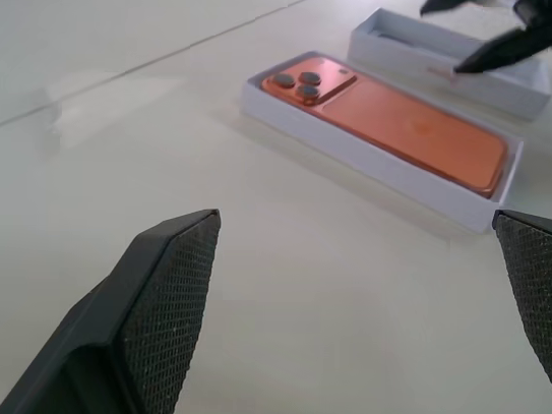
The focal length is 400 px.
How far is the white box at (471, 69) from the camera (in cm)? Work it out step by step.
True size ≈ 17.7 cm
Endpoints: (353, 32), (550, 94)
Apparent size = sqrt((550 - 353)^2 + (94 - 32)^2) = 207 px
Distance = focal length * true size / apparent size = 400 * 17.7 / 207 = 34.2 cm
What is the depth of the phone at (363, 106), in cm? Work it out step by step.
True size ≈ 15.6 cm
Endpoints: (285, 70), (501, 171)
Apparent size = sqrt((501 - 285)^2 + (171 - 70)^2) = 238 px
Distance = focal length * true size / apparent size = 400 * 15.6 / 238 = 26.2 cm
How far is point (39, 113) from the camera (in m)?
0.23
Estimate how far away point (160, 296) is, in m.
0.07
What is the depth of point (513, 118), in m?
0.35
